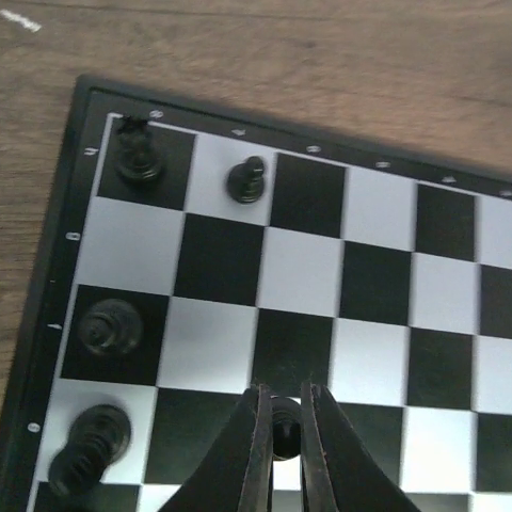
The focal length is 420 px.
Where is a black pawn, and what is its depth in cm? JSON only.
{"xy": [99, 437], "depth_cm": 12.7}
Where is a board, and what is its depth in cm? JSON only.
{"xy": [388, 274], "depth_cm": 17.3}
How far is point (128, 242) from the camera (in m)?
0.149
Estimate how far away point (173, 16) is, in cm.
18.5
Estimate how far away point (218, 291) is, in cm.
15.4
